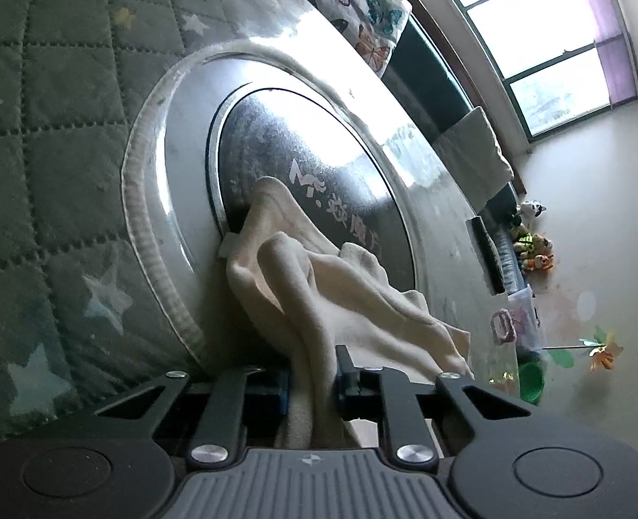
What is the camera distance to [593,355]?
148.9 cm

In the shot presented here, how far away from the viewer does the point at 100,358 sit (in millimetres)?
106

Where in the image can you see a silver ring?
(178, 162)

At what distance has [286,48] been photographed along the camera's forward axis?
0.981 feet

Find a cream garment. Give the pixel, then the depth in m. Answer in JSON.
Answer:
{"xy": [339, 295], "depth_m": 0.194}

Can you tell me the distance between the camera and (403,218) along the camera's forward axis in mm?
368

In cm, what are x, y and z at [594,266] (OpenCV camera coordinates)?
(184.3, 3.2, 182.5)

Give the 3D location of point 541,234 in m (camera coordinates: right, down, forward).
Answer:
(1.650, -0.197, 2.235)

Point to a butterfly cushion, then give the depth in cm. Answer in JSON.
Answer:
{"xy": [358, 6], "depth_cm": 118.5}

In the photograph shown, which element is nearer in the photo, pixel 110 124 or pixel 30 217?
pixel 30 217

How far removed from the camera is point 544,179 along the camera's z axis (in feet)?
7.978

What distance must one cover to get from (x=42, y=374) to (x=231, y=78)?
0.217 meters

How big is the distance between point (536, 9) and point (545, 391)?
2.671m

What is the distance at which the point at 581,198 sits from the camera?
2.102m

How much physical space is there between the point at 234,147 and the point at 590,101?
3438 mm

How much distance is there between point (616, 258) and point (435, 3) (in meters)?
2.092

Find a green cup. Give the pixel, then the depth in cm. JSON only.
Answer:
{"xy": [530, 379], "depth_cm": 170.3}

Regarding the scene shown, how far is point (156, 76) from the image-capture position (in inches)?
6.55

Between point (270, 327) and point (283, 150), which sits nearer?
point (270, 327)

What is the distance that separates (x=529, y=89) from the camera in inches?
90.74

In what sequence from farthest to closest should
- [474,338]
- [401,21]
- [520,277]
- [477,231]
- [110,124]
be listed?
1. [520,277]
2. [401,21]
3. [477,231]
4. [474,338]
5. [110,124]
